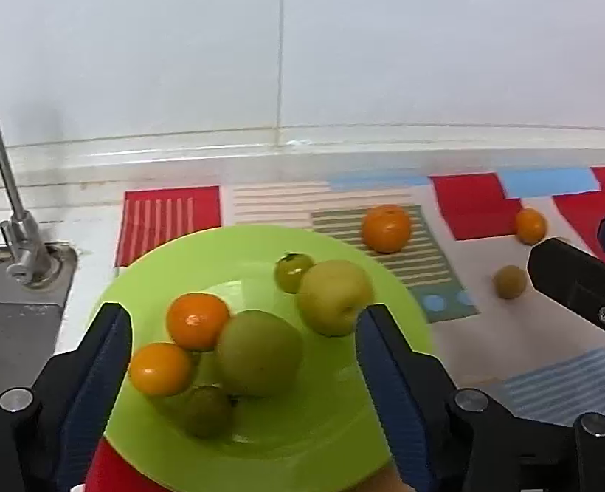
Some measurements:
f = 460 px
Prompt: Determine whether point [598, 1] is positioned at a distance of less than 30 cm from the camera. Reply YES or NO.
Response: NO.

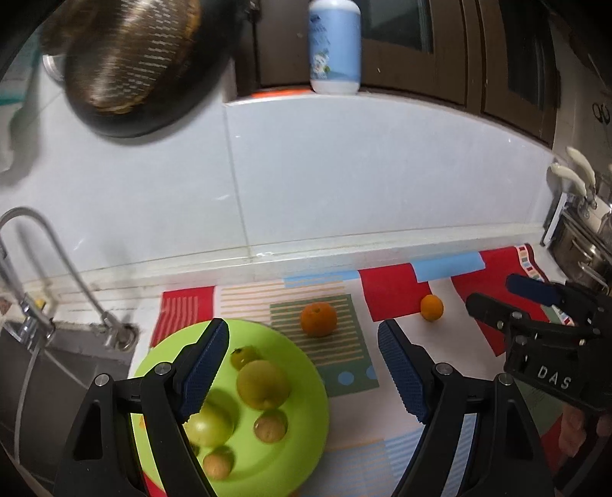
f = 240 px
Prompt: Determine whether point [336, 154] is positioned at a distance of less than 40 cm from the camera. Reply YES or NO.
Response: YES.

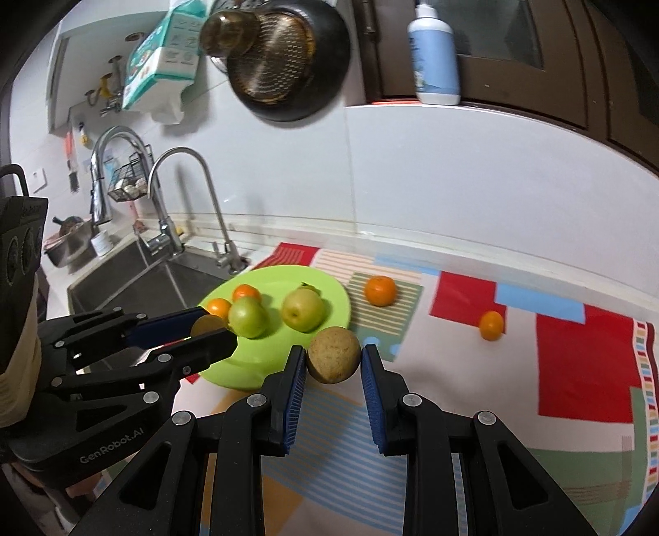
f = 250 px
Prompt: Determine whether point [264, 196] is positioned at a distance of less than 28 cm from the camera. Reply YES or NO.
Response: NO.

